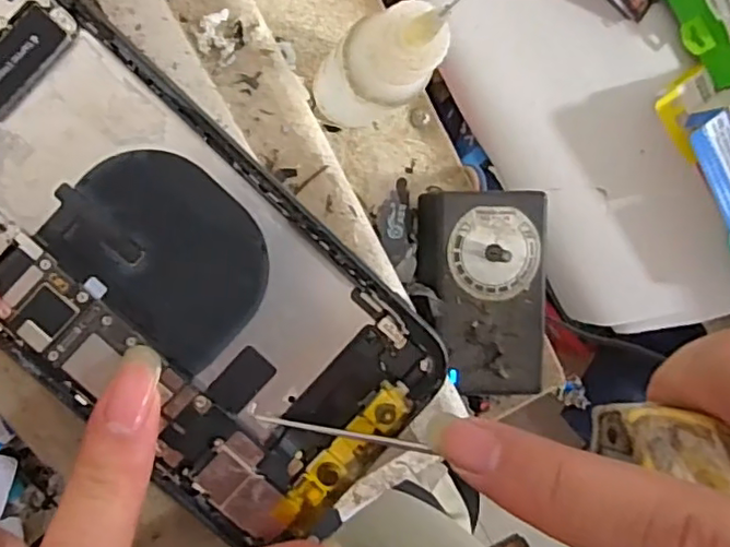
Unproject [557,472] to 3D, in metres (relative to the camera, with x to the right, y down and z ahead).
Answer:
(0.039, 0.041, 0.140)

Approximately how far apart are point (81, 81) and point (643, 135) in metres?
0.786

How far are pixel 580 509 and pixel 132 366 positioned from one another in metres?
0.101

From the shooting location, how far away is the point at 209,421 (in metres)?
0.155

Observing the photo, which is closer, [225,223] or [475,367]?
[225,223]

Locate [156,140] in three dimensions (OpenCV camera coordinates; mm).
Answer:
(-51, -33, 148)

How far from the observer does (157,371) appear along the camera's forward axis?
5.76 inches

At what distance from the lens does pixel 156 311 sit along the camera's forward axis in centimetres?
15.2

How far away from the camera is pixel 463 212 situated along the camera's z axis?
28.0 cm

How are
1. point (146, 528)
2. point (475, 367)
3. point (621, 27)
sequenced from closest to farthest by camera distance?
point (146, 528), point (475, 367), point (621, 27)

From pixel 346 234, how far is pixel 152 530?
0.113 metres

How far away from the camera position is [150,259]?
0.151 meters

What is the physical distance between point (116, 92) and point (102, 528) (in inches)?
4.00

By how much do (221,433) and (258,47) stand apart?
127 mm

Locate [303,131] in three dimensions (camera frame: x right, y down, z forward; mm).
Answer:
(-22, -49, 212)

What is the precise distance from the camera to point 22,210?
142 millimetres

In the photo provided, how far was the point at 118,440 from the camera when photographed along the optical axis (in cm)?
13.7

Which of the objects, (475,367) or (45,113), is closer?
(45,113)

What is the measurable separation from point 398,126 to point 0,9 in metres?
0.194

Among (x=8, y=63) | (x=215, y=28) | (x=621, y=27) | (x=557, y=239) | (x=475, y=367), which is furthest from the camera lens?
(x=557, y=239)

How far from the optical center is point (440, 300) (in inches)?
11.06

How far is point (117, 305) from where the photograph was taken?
14.9 centimetres

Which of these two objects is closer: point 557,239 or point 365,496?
point 365,496
